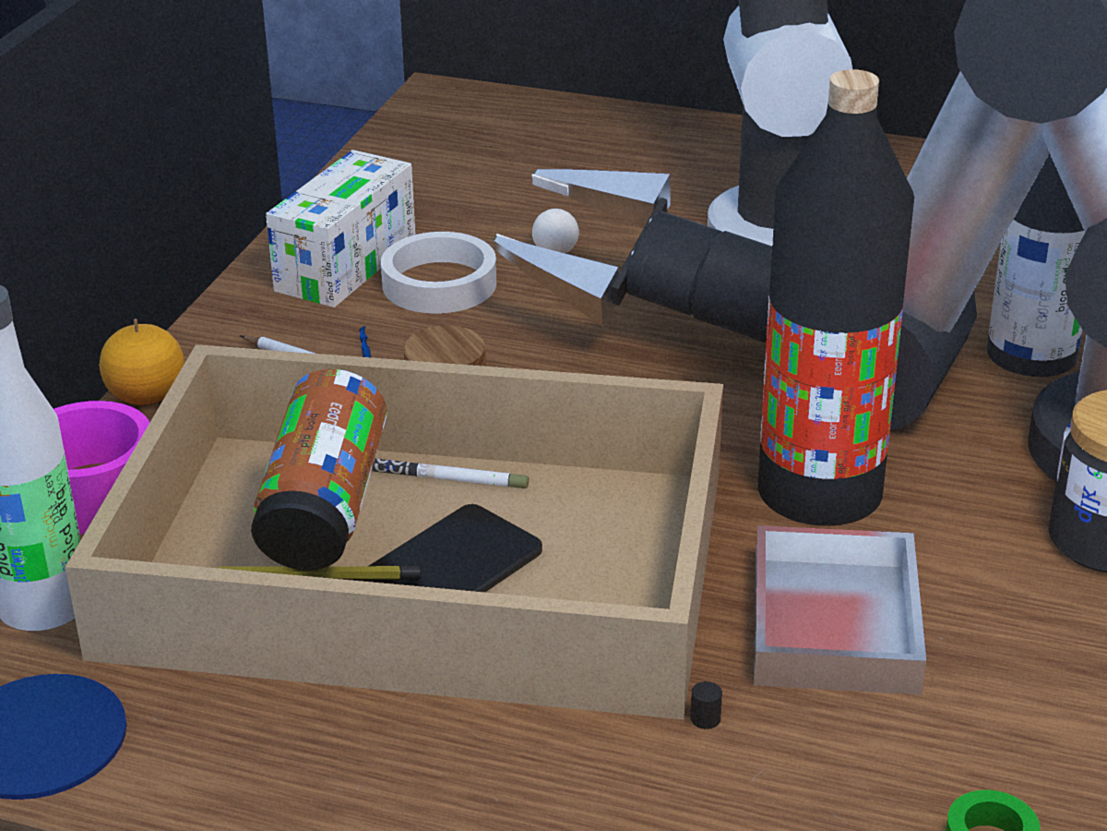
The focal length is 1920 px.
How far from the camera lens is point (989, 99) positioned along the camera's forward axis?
122.9cm

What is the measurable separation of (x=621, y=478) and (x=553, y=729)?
0.848 feet

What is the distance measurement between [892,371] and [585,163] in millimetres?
584

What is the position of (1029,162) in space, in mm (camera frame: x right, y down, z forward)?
(317, -169, 1275)

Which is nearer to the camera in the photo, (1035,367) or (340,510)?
(340,510)

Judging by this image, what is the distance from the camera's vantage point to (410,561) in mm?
1271

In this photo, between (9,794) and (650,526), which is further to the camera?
(650,526)

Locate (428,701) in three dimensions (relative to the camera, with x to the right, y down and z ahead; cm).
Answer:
(-7.7, 17.5, 117.4)

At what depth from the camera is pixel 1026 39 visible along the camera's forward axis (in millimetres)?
1198

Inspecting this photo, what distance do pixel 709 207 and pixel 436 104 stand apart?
1.242 feet

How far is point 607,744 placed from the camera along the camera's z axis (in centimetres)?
114.1

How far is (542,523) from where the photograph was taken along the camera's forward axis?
1.318 metres

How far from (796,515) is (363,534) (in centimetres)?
29.7

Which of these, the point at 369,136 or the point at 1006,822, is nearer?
the point at 1006,822

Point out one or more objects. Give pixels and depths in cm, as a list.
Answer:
- box [339,227]: 154.4 cm
- tray [838,610]: 123.7 cm

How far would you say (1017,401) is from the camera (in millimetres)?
1444

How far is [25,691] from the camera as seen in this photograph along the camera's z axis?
1.179 meters

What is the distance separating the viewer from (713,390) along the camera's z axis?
1.323 meters
